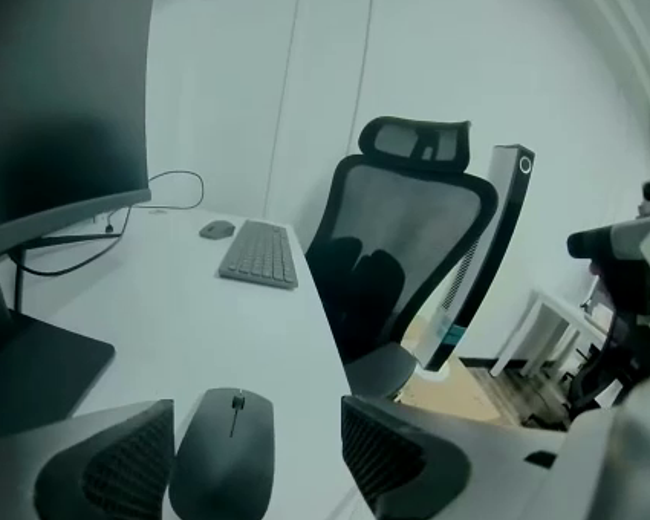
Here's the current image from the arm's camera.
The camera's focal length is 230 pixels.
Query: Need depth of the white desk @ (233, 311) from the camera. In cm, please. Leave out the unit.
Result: 28.0
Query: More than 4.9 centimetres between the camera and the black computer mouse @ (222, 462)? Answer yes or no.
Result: Yes.
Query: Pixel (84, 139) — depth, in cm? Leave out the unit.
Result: 12.5
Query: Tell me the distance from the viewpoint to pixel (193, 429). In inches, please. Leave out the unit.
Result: 4.2
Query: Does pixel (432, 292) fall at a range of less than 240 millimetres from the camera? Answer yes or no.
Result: No.
